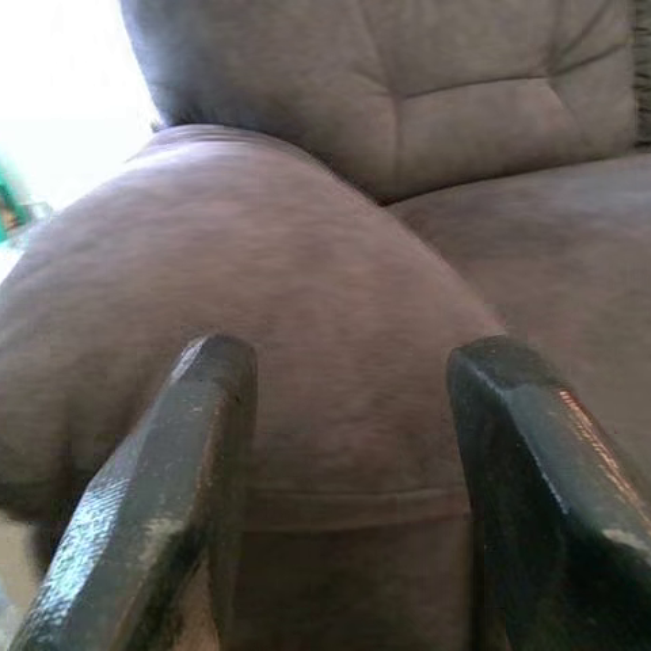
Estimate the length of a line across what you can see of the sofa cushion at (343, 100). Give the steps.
Physical size ≈ 68.6 cm
Endpoints: (155, 100), (634, 100)
Size in the image = 634 - 155 = 479 px
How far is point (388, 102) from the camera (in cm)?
69.0
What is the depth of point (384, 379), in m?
0.21
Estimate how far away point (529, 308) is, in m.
0.40
